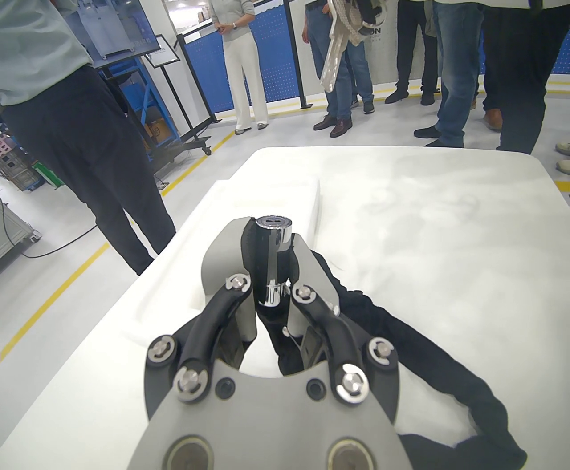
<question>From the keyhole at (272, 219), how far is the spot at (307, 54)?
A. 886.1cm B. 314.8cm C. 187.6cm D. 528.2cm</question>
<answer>B</answer>
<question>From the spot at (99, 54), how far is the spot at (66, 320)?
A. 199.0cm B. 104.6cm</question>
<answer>A</answer>
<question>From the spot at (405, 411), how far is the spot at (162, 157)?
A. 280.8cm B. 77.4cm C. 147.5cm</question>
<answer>A</answer>
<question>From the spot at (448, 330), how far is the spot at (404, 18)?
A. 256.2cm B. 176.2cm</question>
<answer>A</answer>
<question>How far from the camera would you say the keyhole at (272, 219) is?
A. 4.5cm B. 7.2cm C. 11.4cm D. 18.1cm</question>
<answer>C</answer>
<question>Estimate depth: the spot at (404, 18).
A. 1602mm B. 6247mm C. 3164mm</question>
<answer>A</answer>
